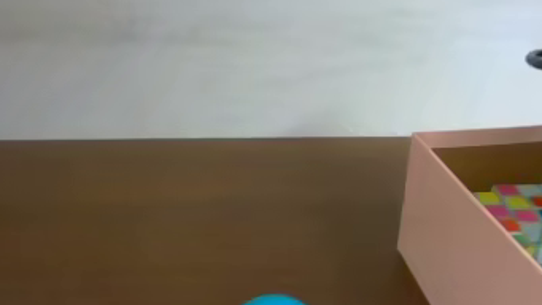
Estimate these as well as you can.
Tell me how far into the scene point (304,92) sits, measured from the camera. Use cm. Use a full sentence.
Measured from the camera, point (304,92) is 60.4 cm away.
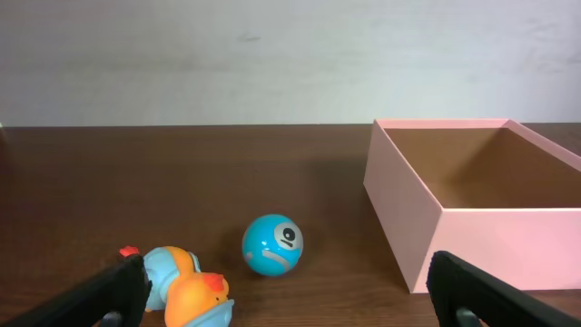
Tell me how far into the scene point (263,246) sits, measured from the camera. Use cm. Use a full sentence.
Measured from the camera, point (263,246) is 25.8 cm away.
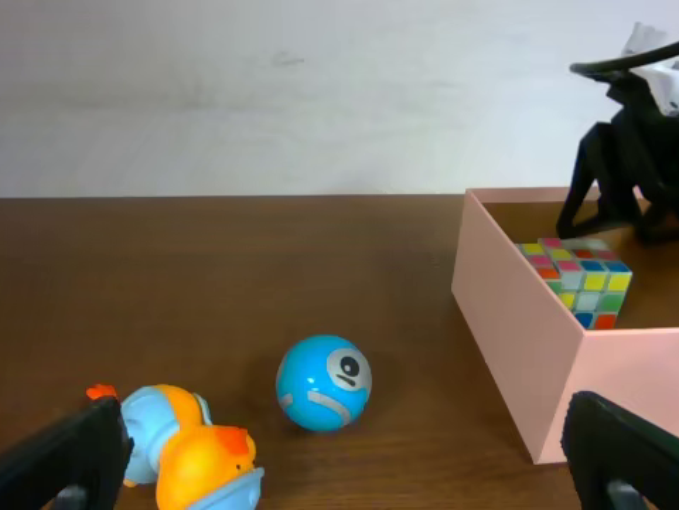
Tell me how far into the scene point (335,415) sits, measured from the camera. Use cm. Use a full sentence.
Measured from the camera, point (335,415) is 26.3 cm away.
